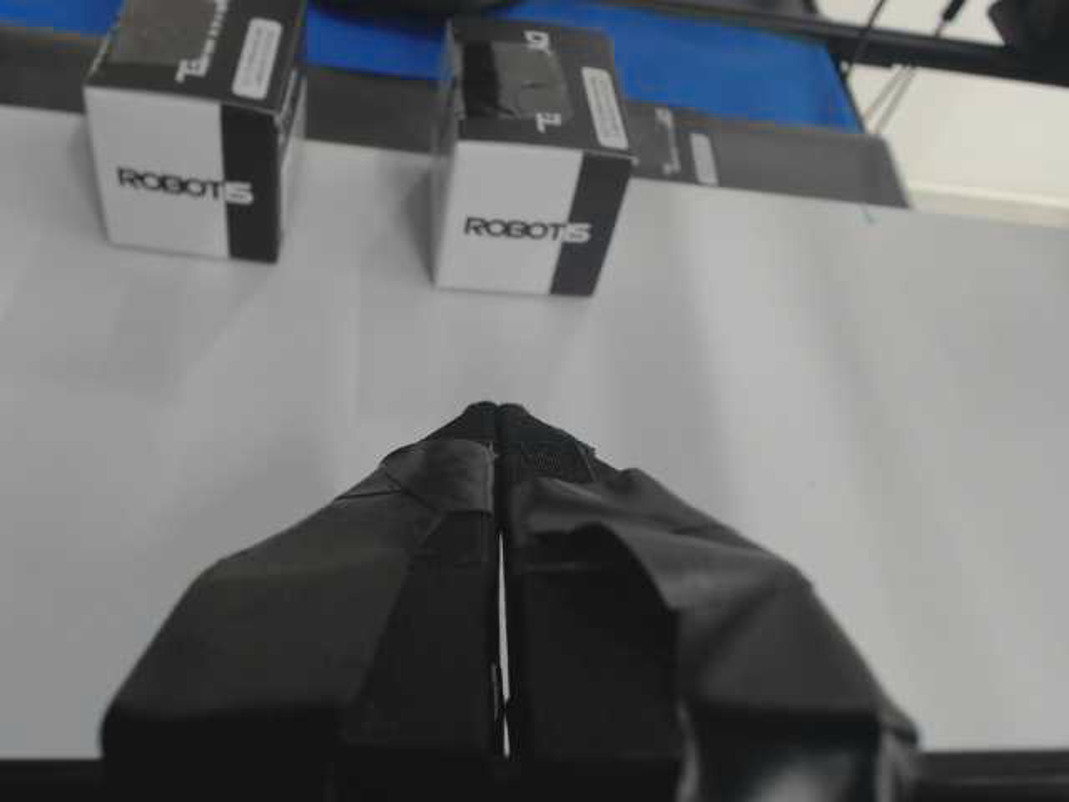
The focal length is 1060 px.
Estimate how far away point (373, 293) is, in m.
0.313
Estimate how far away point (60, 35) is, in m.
0.503
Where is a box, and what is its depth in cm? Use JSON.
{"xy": [194, 84], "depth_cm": 27.0}
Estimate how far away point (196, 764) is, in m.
0.066
